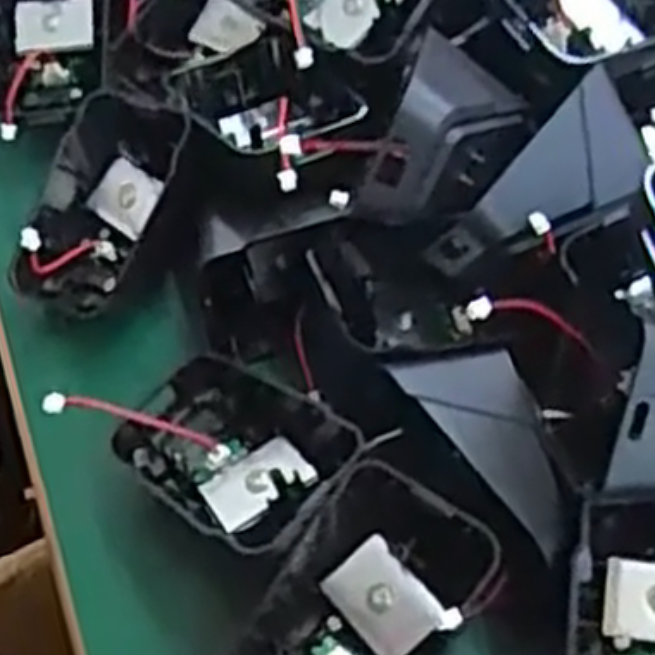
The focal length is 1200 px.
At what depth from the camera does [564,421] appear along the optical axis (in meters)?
0.325

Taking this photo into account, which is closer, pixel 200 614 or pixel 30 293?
pixel 200 614

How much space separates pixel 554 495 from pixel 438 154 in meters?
0.090

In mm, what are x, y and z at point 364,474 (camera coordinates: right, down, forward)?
(9, 36, 298)

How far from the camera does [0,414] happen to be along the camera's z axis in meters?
0.509

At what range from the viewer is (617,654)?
0.979 feet

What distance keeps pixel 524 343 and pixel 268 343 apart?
0.274ft

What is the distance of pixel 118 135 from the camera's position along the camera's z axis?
0.375 m

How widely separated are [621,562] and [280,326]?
128mm

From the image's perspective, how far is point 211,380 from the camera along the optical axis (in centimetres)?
33.9

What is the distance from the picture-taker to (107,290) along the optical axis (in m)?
0.368

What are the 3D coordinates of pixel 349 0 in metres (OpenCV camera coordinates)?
(0.007, -0.104, 0.381)

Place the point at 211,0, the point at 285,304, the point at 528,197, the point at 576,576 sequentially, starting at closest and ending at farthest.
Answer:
the point at 576,576 < the point at 528,197 < the point at 285,304 < the point at 211,0

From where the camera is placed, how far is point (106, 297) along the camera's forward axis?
36.8cm

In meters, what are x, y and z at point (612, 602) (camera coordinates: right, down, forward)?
(0.070, 0.067, 0.295)

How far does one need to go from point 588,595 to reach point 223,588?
10.2cm

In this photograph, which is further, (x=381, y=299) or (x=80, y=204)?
(x=80, y=204)

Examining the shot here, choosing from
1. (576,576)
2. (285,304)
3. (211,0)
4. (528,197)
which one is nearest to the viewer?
(576,576)

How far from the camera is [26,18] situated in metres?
0.432

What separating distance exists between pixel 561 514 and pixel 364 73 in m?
0.144

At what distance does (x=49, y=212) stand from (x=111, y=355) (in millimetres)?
50

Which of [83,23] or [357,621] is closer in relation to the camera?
[357,621]

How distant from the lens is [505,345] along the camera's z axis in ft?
1.077
